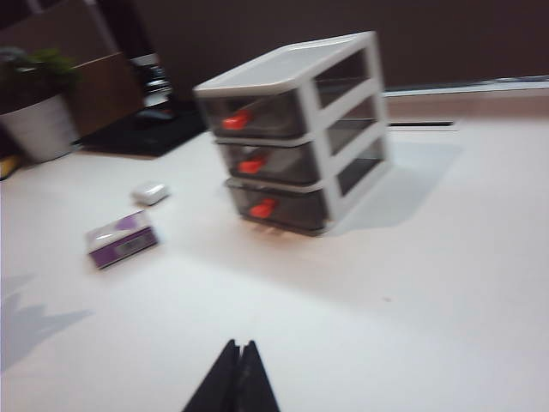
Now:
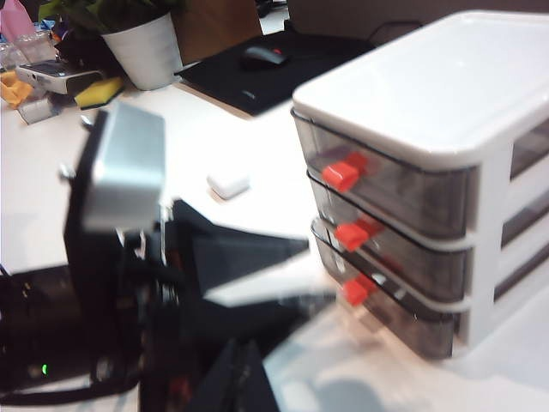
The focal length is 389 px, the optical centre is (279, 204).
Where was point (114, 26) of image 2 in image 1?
[7, 108]
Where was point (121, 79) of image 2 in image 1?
[16, 156]
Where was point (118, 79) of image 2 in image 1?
[14, 157]
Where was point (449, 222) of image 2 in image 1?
[295, 125]
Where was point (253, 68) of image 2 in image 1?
[148, 125]
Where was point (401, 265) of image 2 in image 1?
[282, 173]
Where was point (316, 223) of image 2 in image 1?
[229, 181]
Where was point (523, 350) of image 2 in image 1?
[364, 215]
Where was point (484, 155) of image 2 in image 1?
[300, 83]
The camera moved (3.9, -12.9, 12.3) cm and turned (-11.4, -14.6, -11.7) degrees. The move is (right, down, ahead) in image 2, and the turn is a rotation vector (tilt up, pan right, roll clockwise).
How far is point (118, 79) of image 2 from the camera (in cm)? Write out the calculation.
In image 1: (14, 157)
Lens distortion: small
Without the rotation = (14, 157) rotated by (11.4, 14.6, 11.7) degrees = (151, 46)
Parallax in x = 151 - 118 = 33 px
Pixels from centre = 151 - 279 = -128 px
Depth = (focal length * move right - pixels from centre * move ahead) / parallax = (389 * 3.9 - (-128) * 12.3) / 33 = (1517.1 - (-1574.4)) / 33 = 3091.5 / 33 = 93.7 cm
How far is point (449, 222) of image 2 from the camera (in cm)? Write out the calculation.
In image 1: (295, 125)
Lens distortion: small
Without the rotation = (295, 125) rotated by (11.4, 14.6, 11.7) degrees = (428, 50)
Parallax in y = 50 - 222 = -172 px
Pixels from centre = 50 - 204 = -154 px
Depth = (focal length * move down - pixels from centre * move ahead) / parallax = (389 * (-12.9) - (-154) * 12.3) / (-172) = (-5018.1 - (-1894.2)) / (-172) = -3123.9 / (-172) = 18.2 cm
